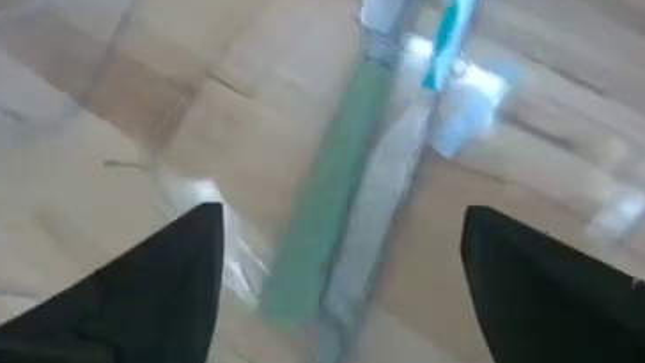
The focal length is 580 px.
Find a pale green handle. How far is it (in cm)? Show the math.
Location: (312, 232)
Endpoints: (282, 324), (371, 61)
Apparent size = √((371 − 282)² + (324 − 61)²) = 278 px
True size ≈ 10.0 cm
Depth = focal length × true size ÷ apparent size = 580 × 10.0 ÷ 278 = 20.9 cm
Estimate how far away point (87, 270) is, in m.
0.230
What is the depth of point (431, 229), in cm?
19.5
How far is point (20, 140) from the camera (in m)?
0.243
